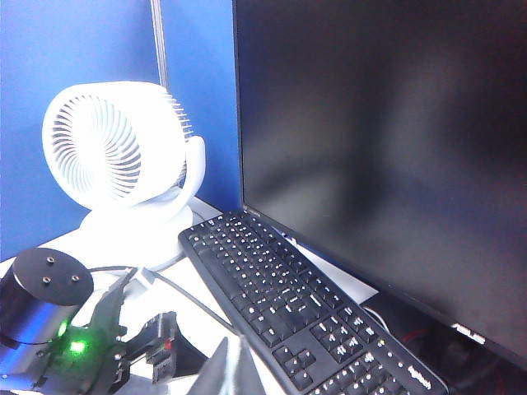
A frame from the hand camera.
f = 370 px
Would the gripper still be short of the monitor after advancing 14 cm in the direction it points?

Yes.

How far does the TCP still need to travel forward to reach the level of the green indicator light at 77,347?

13.7 cm.

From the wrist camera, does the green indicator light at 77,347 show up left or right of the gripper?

Left.

